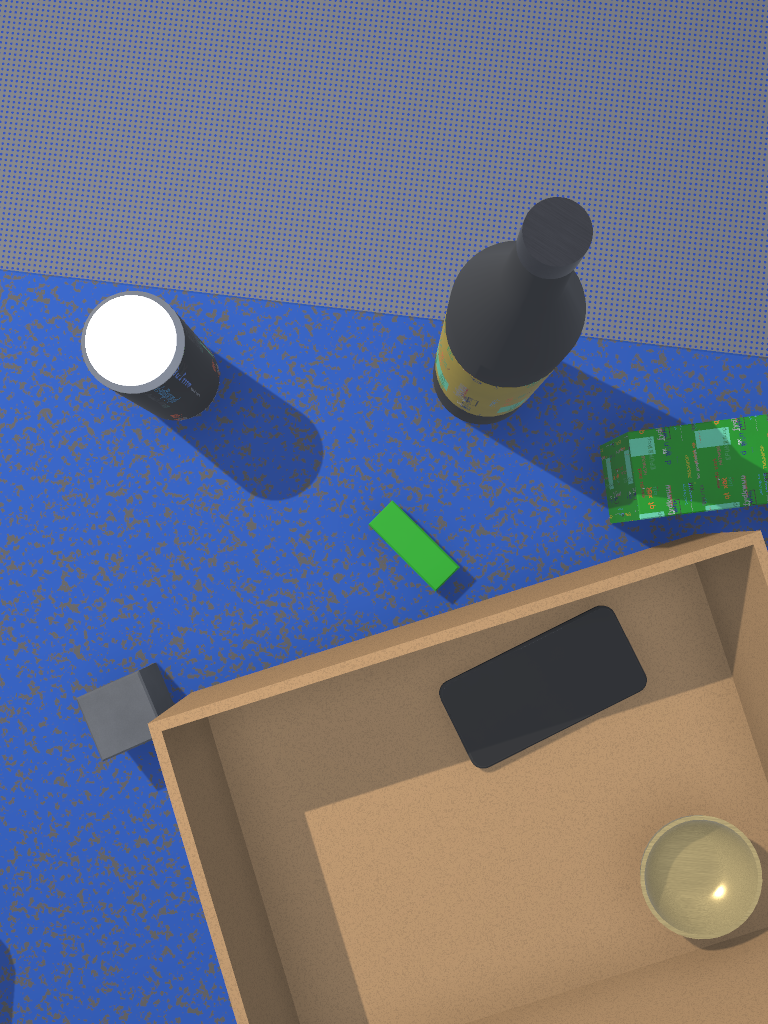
Input: Can you estimate how wide the can actually is?
(A) 0.2 inches
(B) 0.5 inches
(C) 2.4 inches
(D) 1.1 inches
Output: C
Input: Could you tell me whether the phone would fit into a gap 5.5 inches wide?
(A) Yes
(B) No
Output: A
Input: What is the length of the phone at its widest or tallest, whichever is longer?
(A) 5.7 inches
(B) 8.9 inches
(C) 14.1 inches
(D) 22.4 inches
Output: A
